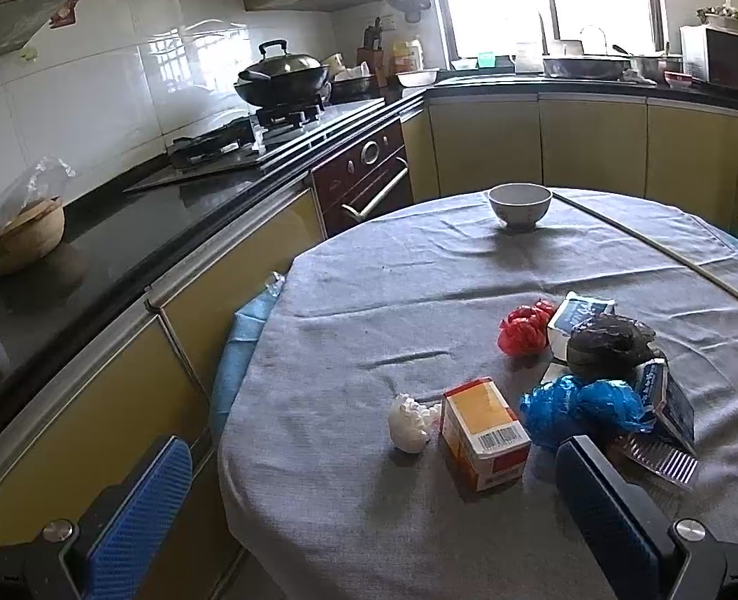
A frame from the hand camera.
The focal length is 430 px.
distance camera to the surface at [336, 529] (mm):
314
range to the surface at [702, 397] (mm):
333
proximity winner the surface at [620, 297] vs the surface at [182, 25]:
surface at [620, 297]
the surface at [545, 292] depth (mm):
542
